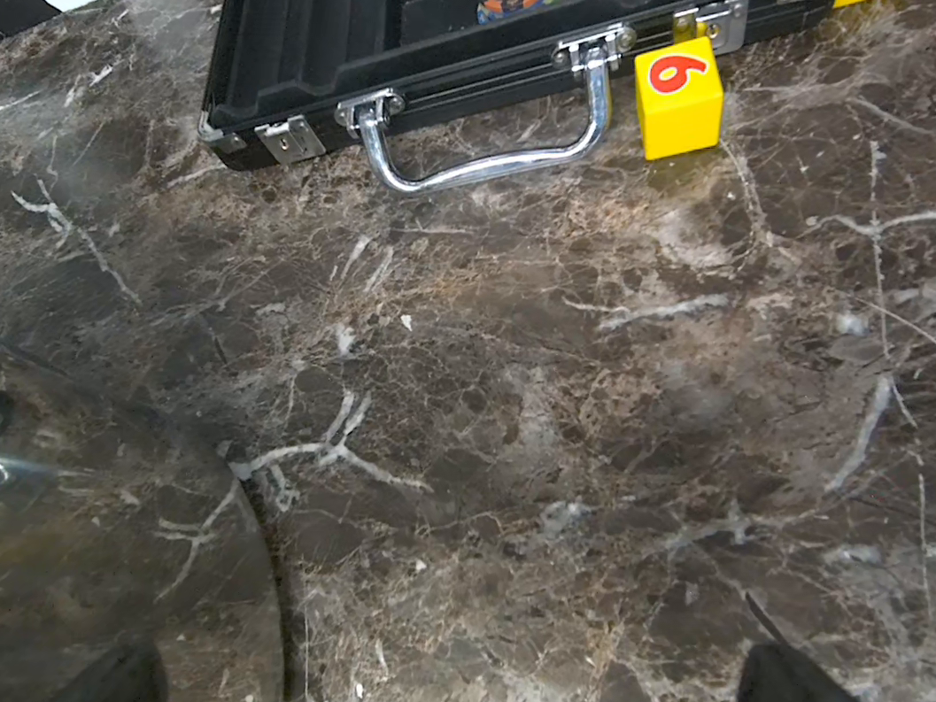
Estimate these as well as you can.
Along the gripper's pointing direction, would the yellow cube at pixel (678,82) lie beyond a 10cm advance? Reply YES or NO.
YES.
If I want the jaws centered on the yellow cube at pixel (678,82) vertically in the wrist view, how far up or down do I go?
That's 7cm up, gripper frame.
Horizontal alignment with the yellow cube at pixel (678,82) requires moving which way, left or right?
Hmm, right.
